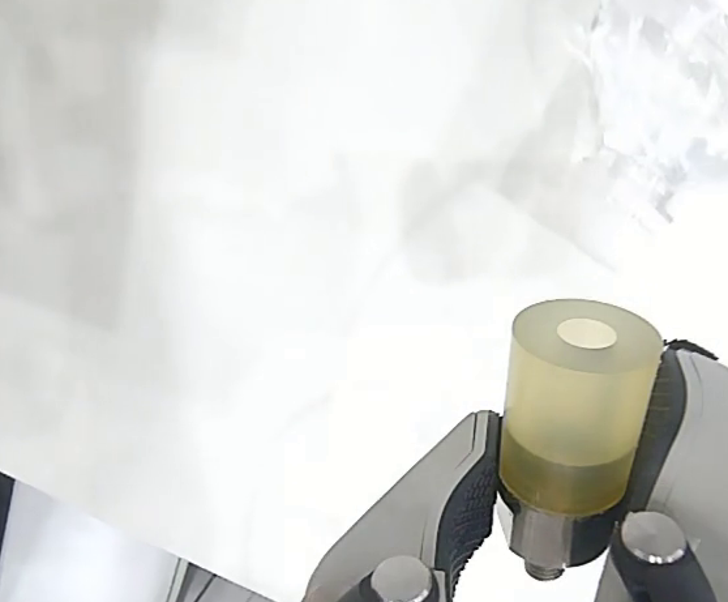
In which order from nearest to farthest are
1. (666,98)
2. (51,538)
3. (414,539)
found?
1. (414,539)
2. (666,98)
3. (51,538)

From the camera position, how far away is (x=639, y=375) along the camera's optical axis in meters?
0.093

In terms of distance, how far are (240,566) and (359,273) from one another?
150mm

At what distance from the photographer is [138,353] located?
25.9cm

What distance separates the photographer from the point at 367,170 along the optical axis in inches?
8.85

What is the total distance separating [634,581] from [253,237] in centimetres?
19.0

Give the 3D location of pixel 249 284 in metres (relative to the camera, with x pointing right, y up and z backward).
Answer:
(-0.042, 0.003, -0.244)

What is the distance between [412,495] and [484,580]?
0.671 feet

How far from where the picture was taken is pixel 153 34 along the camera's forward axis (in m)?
0.220

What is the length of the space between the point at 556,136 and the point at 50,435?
0.769 feet

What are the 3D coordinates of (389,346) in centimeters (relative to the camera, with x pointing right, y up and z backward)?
(1.0, -2.1, -24.5)

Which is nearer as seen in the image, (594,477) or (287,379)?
(594,477)

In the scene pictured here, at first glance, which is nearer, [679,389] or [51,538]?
[679,389]

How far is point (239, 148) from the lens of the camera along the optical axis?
9.00 inches

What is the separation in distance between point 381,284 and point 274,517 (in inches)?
4.63

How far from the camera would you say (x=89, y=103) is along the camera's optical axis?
23.0 centimetres

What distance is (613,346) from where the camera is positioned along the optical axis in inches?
3.83

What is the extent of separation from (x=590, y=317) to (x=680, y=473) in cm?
3.0

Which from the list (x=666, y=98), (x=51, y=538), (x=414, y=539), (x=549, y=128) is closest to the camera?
(x=414, y=539)

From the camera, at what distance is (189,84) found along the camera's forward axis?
22.4cm

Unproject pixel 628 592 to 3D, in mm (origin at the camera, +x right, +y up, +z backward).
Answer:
(33, -37, -72)

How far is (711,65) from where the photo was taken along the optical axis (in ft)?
0.505
